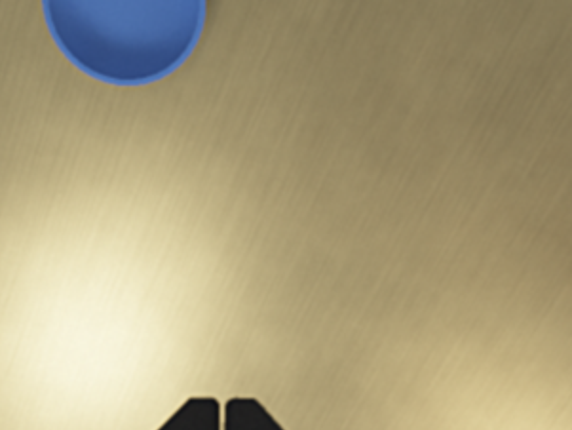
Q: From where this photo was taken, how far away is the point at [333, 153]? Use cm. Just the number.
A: 36.5
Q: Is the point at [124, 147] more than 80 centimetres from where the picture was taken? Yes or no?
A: No.
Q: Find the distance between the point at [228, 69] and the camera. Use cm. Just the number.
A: 34.6
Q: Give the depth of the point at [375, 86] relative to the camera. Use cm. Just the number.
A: 35.5
